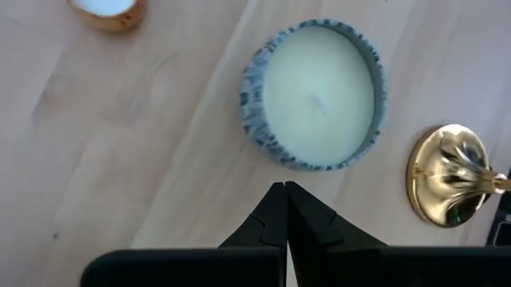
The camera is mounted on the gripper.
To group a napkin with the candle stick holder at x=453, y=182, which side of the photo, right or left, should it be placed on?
right
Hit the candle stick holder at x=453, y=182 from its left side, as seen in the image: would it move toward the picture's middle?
no
